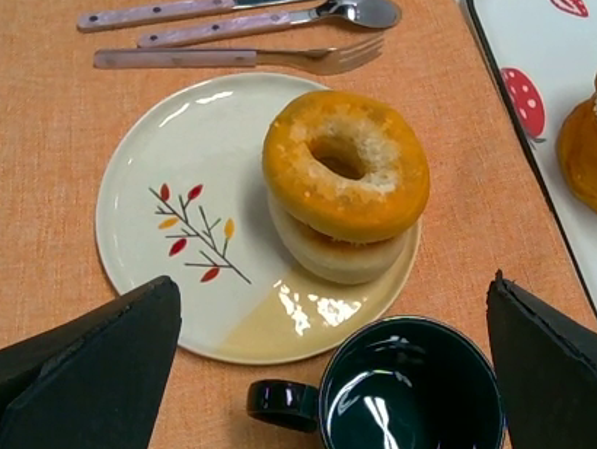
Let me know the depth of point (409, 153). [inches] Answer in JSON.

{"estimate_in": 12.4}

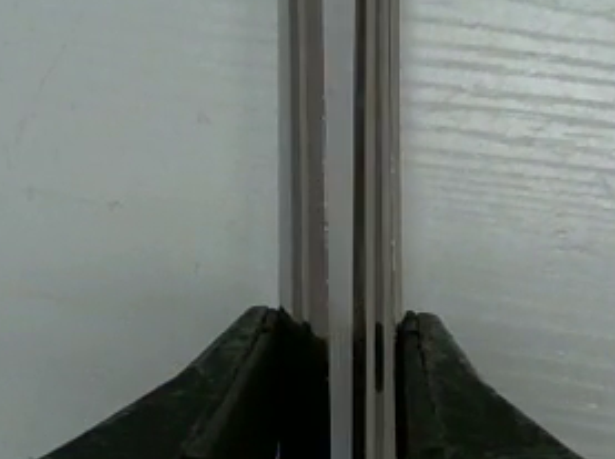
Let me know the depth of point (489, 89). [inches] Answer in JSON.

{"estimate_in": 6.7}

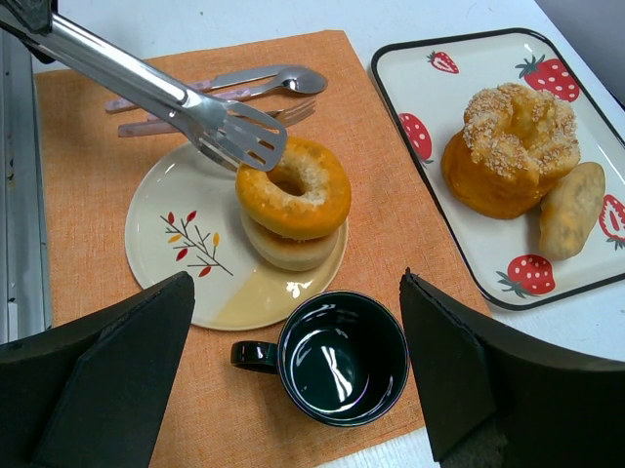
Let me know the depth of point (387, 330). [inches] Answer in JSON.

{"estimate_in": 10.6}

